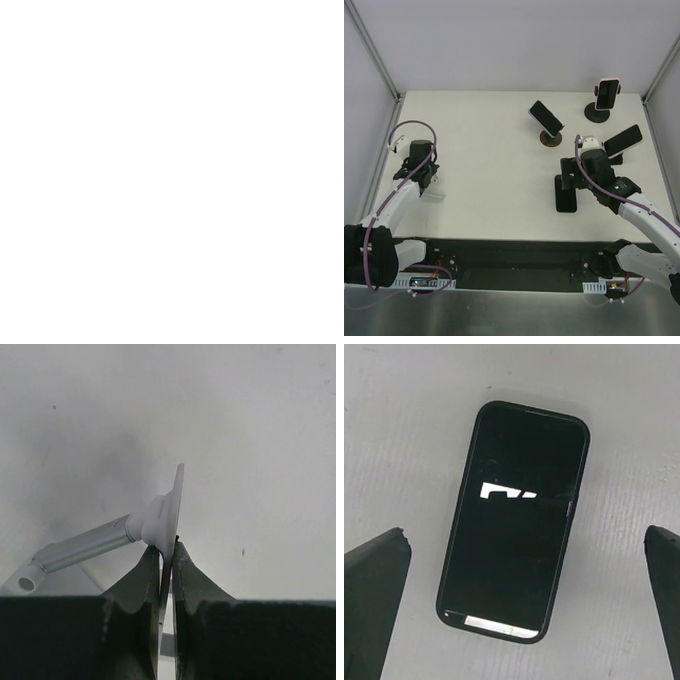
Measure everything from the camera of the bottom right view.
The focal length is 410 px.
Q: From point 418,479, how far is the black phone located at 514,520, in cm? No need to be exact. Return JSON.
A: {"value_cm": 7}
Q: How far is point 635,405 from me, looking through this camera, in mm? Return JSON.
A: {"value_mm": 268}
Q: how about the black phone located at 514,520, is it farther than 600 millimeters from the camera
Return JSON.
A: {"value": false}
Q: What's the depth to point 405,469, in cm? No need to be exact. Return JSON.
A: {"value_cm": 28}
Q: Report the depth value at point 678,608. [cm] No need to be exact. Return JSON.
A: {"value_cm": 12}
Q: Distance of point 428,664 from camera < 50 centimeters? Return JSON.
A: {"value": true}
